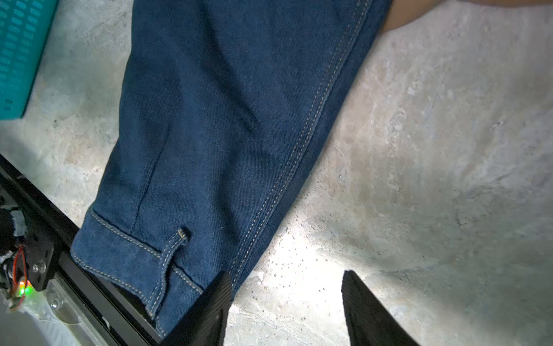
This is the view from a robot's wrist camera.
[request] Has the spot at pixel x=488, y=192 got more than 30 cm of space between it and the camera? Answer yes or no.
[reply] No
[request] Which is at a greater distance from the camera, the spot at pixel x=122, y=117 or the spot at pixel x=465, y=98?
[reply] I'd go with the spot at pixel x=122, y=117.
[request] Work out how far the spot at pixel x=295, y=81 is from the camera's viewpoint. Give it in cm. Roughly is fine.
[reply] The spot at pixel x=295, y=81 sits about 15 cm away.
